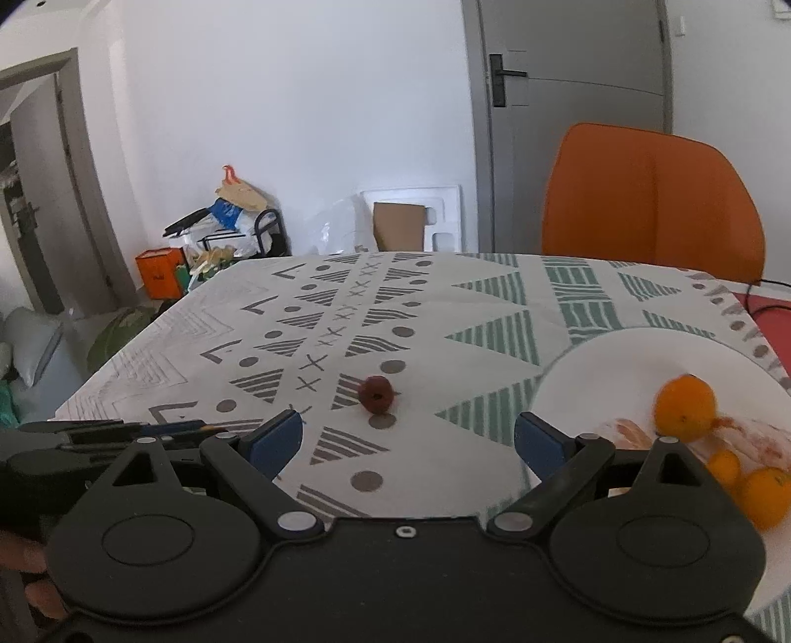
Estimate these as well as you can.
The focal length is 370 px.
Which would a vertical shutter slit moving right-to-left across the frame expose last, the larger orange fruit at [685, 407] or the red fruit at [374, 391]?
=> the red fruit
To switch this shot from landscape to portrait, suppose you rotate it a quarter turn to the left, counterclockwise. Would the larger orange fruit at [685, 407] then sit above or below the red fruit at [374, 391]?
=> above
